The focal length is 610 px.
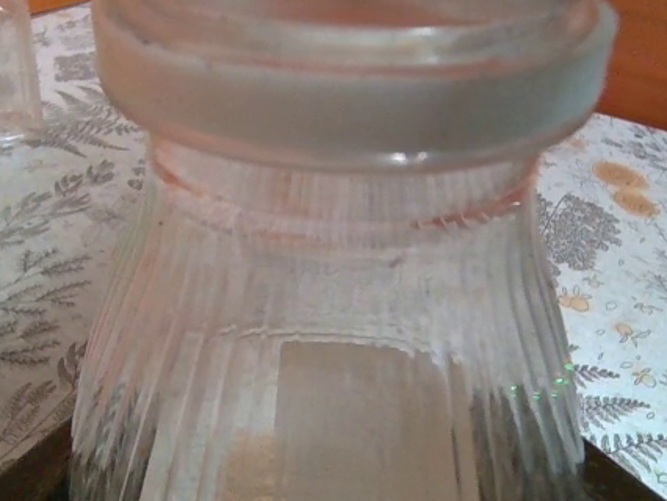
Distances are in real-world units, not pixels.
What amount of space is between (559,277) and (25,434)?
27.3cm

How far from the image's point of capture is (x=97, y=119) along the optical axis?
42.5 centimetres

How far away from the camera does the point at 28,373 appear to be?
0.798 feet

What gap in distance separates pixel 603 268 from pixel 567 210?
61mm

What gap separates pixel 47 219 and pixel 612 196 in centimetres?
36.9

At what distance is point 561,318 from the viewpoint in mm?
318

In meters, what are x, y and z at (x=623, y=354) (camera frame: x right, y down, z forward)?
(0.139, 0.050, 0.305)

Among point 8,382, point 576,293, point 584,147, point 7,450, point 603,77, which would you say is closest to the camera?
point 7,450

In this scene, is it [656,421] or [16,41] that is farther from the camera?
[16,41]

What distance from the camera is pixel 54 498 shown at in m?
0.064

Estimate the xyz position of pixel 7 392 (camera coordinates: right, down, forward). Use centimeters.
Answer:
(-12.7, 5.5, 23.4)

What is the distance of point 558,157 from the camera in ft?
1.559

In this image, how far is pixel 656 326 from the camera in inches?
12.84

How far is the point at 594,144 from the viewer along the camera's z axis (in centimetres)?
50.5

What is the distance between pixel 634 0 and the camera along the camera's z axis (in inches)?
21.65

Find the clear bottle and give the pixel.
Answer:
(331, 381)

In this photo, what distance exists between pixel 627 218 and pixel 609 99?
0.238 m

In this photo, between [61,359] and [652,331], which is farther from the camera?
[652,331]
